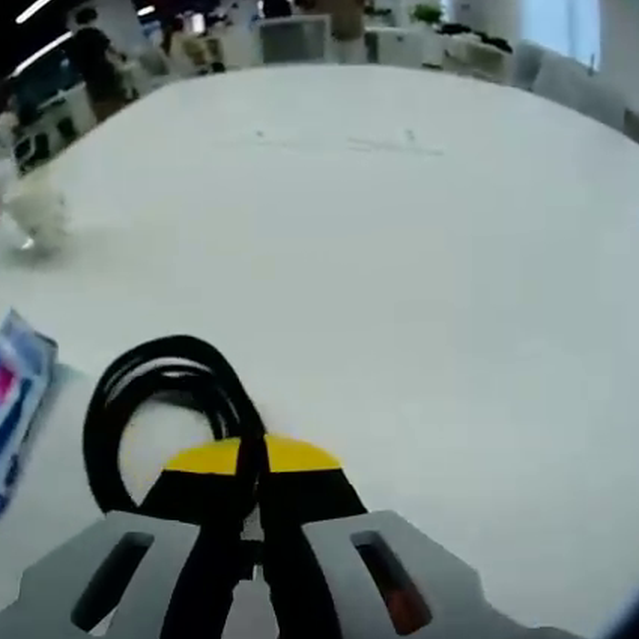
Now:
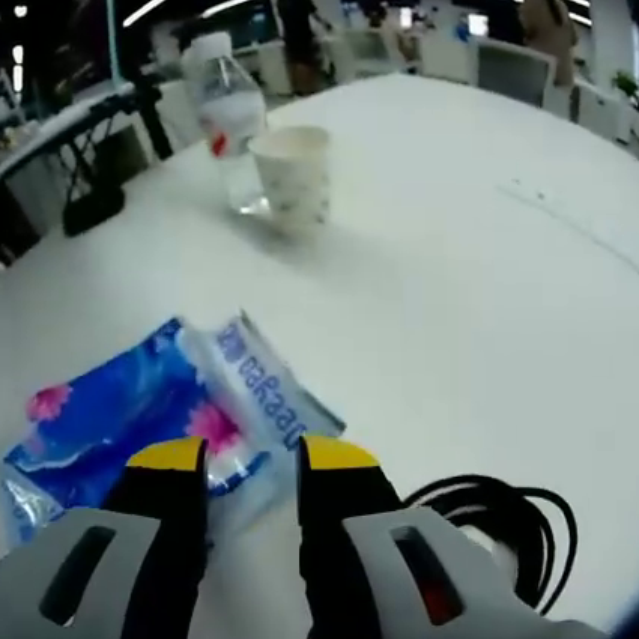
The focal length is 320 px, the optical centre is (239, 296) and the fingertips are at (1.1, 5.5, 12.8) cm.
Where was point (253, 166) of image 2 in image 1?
[8, 211]
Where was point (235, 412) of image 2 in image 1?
[9, 364]
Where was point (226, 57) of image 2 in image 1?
out of view
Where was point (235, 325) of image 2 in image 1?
[8, 318]
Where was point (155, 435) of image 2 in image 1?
out of view
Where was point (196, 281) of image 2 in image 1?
out of view
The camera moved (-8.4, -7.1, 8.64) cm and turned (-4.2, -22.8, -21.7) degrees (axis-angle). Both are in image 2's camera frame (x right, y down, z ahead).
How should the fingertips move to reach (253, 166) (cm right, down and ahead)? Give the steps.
In image 1: (8, 211)
Lens distortion: too large to triangulate
Estimated depth ≈ 26.3 cm
Right of the camera ≈ 1.2 cm
Down from the camera ≈ -11.4 cm
From the fingertips = (right, down, depth) - fingertips = (1.2, -11.4, 26.3) - (1.1, 5.5, 12.8) = (0.1, -16.9, 13.5) cm
Would the fingertips close on that exact spot? no
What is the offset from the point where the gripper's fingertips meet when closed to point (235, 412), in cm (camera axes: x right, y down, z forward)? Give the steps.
In image 1: (9, 364)
Lens distortion: large, but it mostly cancels out here
Corrected for the turn = (9, 364) rotated by (4.2, 22.8, 21.7) degrees = (161, 278)
Disparity in y = 278 - 412 = -134 px
Pixels from centre = 278 - 296 = -18 px
Depth = (focal length · move down - pixels from centre · move ahead) / disparity = (320 · (-7.1) - (-18) · 8.64) / (-134) = (-2272 - (-155.52)) / (-134) = -2116.48 / (-134) = 15.8 cm
Right of the camera ≈ -0.2 cm
Down from the camera ≈ 6.0 cm
From the fingertips = (right, down, depth) - fingertips = (-0.2, 6.0, 15.8) - (1.1, 5.5, 12.8) = (-1.3, 0.5, 3.0) cm
Would the fingertips close on that exact spot? no
